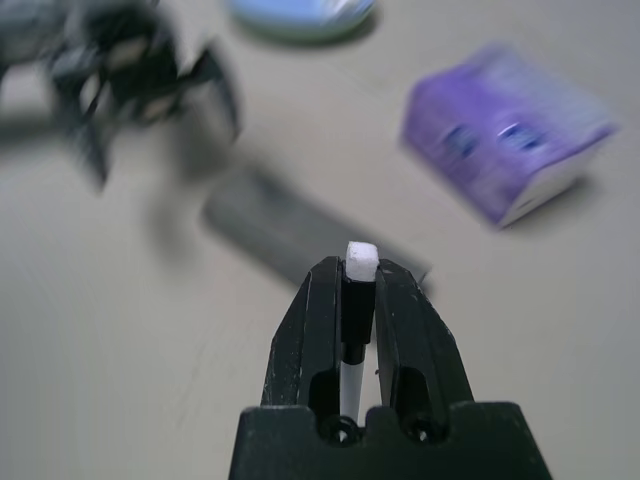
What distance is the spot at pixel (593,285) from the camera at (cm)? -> Its depth is about 27.2 centimeters.
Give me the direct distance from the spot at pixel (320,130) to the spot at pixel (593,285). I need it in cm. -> 25.2 centimeters or so.
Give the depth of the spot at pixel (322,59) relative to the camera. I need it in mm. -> I'd estimate 443 millimeters.
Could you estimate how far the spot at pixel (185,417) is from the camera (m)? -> That's 0.221 meters.
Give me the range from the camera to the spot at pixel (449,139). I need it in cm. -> 30.1 centimeters from the camera.
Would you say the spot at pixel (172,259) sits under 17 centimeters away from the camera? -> No
